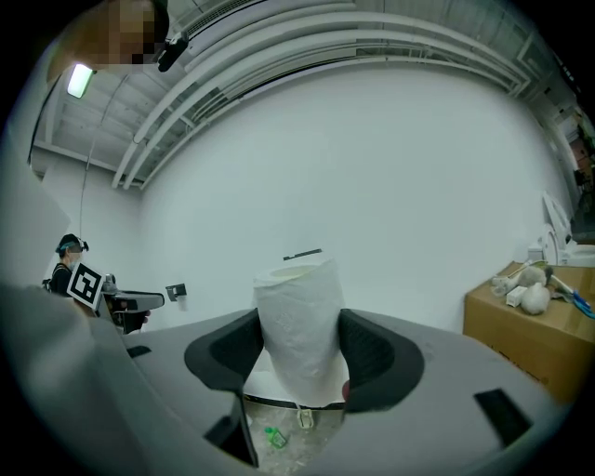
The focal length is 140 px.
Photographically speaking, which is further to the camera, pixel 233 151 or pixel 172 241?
pixel 172 241

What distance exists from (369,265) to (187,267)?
1.320m

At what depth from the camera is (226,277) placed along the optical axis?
85.1 centimetres

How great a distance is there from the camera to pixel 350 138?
0.704 m

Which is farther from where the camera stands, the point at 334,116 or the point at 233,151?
the point at 233,151

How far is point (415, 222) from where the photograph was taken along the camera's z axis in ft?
1.959

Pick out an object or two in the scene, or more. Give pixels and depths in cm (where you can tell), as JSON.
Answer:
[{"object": "holder", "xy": [298, 255], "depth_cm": 72.4}, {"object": "new roll", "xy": [297, 321]}]

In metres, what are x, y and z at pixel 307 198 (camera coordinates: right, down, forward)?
(0.038, -0.214, 0.744)

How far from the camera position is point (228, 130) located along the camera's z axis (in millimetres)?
966

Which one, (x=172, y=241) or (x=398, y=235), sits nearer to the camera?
(x=398, y=235)

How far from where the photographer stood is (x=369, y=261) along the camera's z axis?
64.6 cm

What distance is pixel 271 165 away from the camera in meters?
0.817

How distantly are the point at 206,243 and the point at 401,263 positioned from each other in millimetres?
1228

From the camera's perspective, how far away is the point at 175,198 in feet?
3.550

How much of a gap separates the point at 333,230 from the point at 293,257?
0.254 m

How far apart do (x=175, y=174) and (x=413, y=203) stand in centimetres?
205.9

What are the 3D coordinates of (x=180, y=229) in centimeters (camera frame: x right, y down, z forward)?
(-105.4, -7.7, 101.7)

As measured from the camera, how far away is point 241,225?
0.842m
